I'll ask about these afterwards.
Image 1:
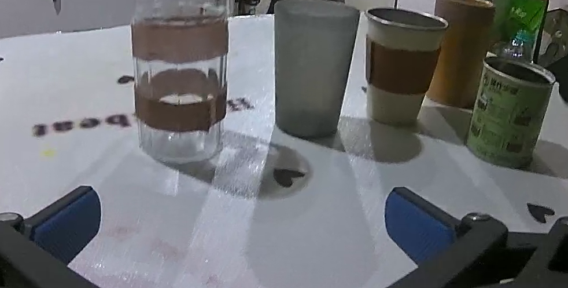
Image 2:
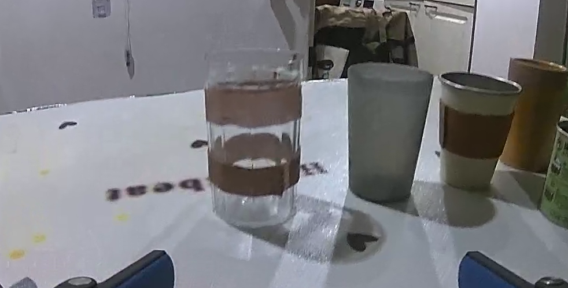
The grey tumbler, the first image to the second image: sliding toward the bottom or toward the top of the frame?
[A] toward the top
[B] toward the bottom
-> B
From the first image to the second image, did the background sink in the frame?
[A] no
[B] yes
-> B
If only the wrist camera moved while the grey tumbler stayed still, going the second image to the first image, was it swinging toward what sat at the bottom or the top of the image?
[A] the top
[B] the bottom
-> B
